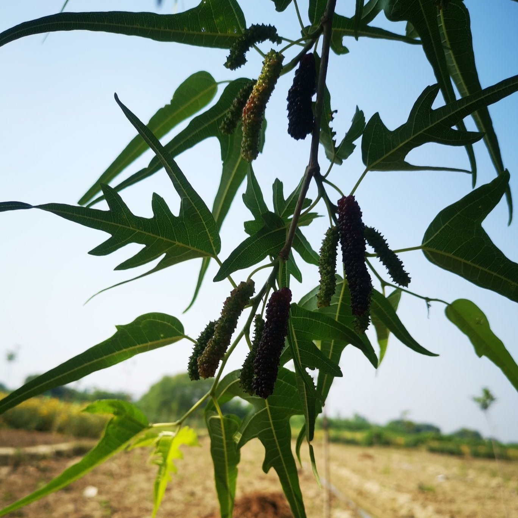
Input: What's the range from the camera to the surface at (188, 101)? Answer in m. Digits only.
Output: 0.520
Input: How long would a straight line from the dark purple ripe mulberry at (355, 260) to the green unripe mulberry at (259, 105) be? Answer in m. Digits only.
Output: 0.119
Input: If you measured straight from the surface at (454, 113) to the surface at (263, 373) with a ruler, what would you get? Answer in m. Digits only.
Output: 0.183
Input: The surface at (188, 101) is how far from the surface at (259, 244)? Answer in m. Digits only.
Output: 0.211
